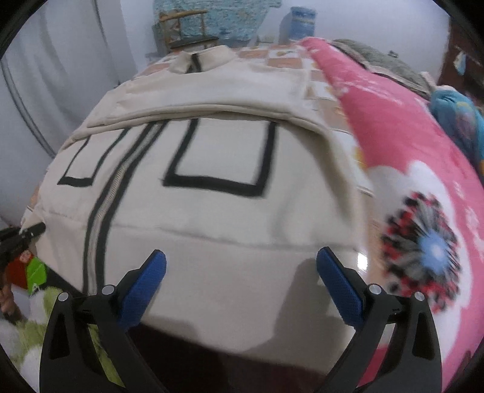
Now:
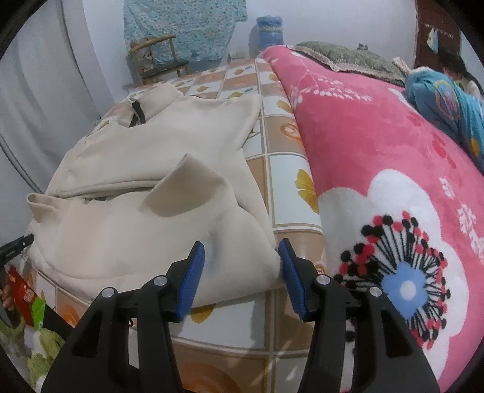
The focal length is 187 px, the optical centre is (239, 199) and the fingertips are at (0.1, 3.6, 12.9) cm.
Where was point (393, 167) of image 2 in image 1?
[423, 160]
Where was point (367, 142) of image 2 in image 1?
[404, 137]
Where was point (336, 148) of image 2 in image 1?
[381, 136]
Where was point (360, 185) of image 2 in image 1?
[400, 167]
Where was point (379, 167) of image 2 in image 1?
[414, 157]
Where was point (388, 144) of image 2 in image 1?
[418, 143]
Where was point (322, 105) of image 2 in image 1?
[365, 99]
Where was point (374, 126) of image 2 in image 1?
[407, 126]
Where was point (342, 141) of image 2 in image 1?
[385, 132]
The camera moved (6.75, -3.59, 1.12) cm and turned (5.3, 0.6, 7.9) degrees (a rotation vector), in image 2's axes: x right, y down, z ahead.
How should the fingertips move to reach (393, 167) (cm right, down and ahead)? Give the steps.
Same point in image 1: (423, 160)
Lens distortion: too large to triangulate
Estimated depth ≈ 15.3 cm
Right of the camera ≈ 16.9 cm
Down from the camera ≈ -3.5 cm
From the fingertips = (right, down, depth) − fingertips = (16.9, -3.5, 15.3) − (0.1, 3.6, 12.9) = (16.8, -7.1, 2.4) cm
Is that point where the fingertips would close? no
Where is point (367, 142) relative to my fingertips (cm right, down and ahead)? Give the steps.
Same point in image 1: (404, 137)
Lens distortion: too large to triangulate
Estimated depth ≈ 17.9 cm
Right of the camera ≈ 15.4 cm
Down from the camera ≈ -6.9 cm
From the fingertips = (right, down, depth) − fingertips = (15.4, -6.9, 17.9) − (0.1, 3.6, 12.9) = (15.3, -10.5, 5.0) cm
Is that point where the fingertips would close? no
